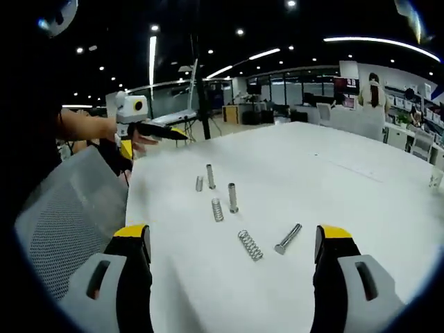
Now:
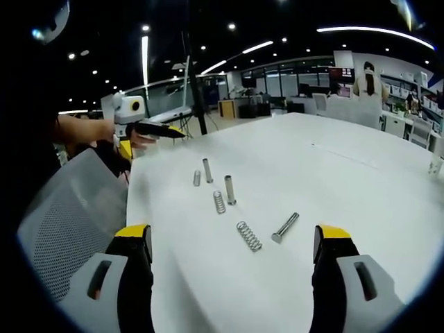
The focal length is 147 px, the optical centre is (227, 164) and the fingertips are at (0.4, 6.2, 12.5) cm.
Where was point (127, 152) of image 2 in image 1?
[128, 152]
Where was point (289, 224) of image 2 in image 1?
[292, 235]
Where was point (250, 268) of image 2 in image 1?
[251, 276]
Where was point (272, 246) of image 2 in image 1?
[274, 257]
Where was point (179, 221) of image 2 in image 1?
[179, 227]
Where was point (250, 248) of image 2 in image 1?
[251, 256]
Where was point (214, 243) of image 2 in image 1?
[214, 251]
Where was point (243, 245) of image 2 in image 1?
[244, 254]
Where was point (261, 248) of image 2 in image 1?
[262, 257]
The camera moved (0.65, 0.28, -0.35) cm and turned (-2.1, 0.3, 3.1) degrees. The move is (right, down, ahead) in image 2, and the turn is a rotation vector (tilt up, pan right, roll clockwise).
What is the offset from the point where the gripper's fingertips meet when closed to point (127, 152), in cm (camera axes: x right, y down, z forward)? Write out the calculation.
Same point in image 1: (128, 152)
Lens distortion: too large to triangulate
Depth by eye ≈ 23.3 cm
Right of the camera ≈ -19.2 cm
Down from the camera ≈ -2.2 cm
From the fingertips = (right, down, depth) − fingertips = (-19.2, -2.2, 23.3) − (0.4, 6.2, 12.5) = (-19.6, -8.4, 10.8) cm
Between the fingers? no
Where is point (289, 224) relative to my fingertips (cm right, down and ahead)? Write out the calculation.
Same point in image 1: (292, 235)
Lens distortion: too large to triangulate
Depth by eye ≈ 19.5 cm
Right of the camera ≈ 9.3 cm
Down from the camera ≈ 9.1 cm
From the fingertips = (right, down, depth) − fingertips = (9.3, 9.1, 19.5) − (0.4, 6.2, 12.5) = (8.9, 2.9, 7.0) cm
Between the fingers? no
